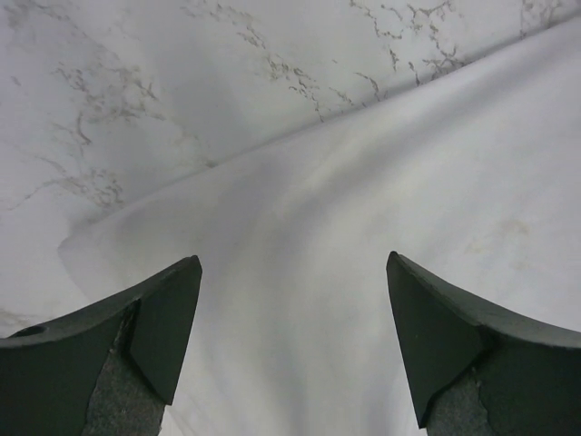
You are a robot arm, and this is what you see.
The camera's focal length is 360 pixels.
(1) how much further does the gripper need to advance to be level with the white cloth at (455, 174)
Solution: 6.7 centimeters
(2) Determine if the white cloth is positioned left of the end effector. Yes or no?
Solution: No
